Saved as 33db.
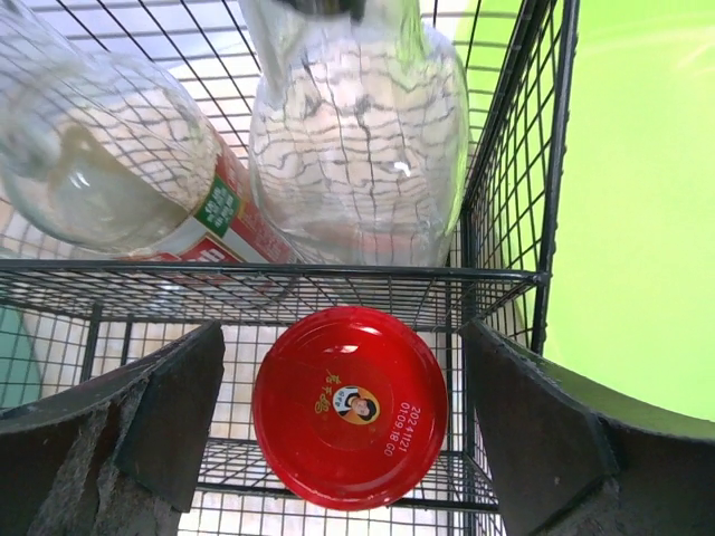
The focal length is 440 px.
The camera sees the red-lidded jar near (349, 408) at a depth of 6in.
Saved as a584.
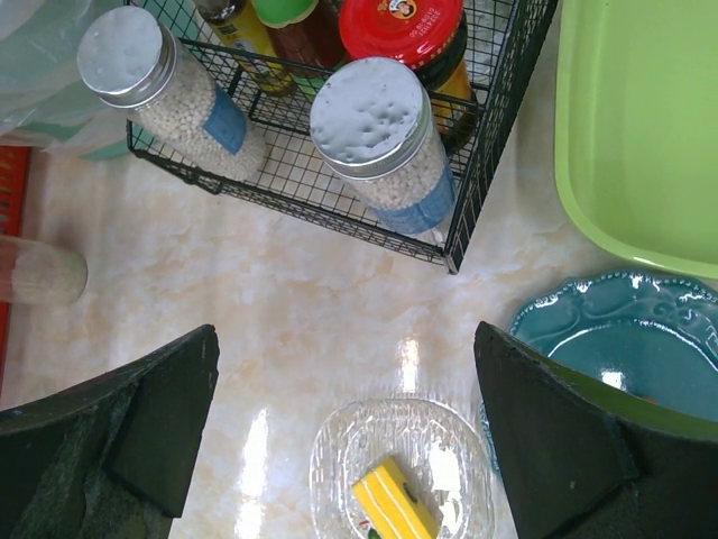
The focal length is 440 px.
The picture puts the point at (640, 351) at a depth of 12in.
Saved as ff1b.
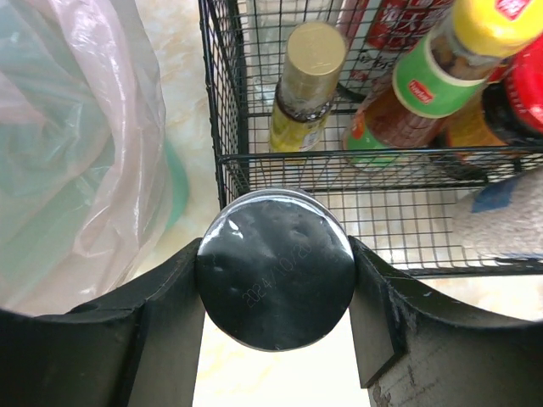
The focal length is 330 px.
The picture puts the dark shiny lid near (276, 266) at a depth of 4in.
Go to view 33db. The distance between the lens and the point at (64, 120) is 4in.
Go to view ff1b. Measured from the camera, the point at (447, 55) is 5in away.
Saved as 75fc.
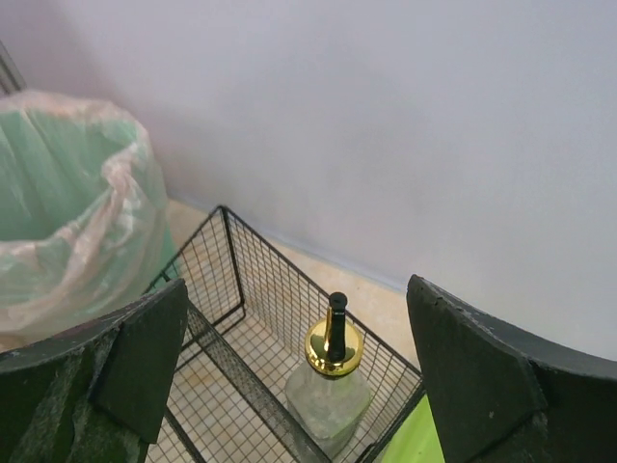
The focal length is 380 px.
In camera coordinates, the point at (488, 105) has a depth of 14in.
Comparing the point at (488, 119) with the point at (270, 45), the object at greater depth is the point at (270, 45).
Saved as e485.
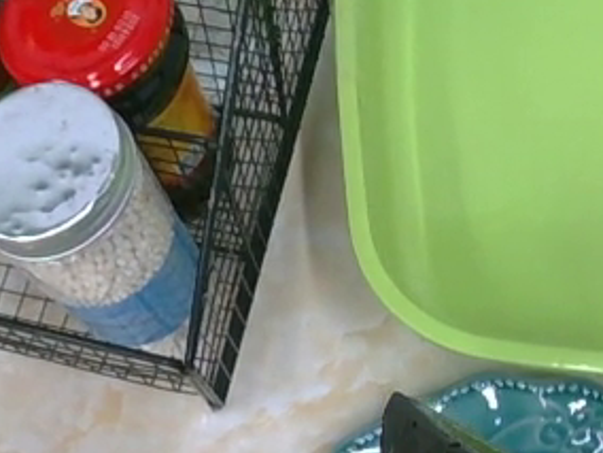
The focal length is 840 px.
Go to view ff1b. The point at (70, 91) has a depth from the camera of 4in.
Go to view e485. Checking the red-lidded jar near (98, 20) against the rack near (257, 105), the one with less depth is the red-lidded jar.
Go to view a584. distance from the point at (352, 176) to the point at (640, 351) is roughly 10in
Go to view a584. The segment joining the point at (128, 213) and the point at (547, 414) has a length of 19in.
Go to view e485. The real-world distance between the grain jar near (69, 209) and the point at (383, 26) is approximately 10in.
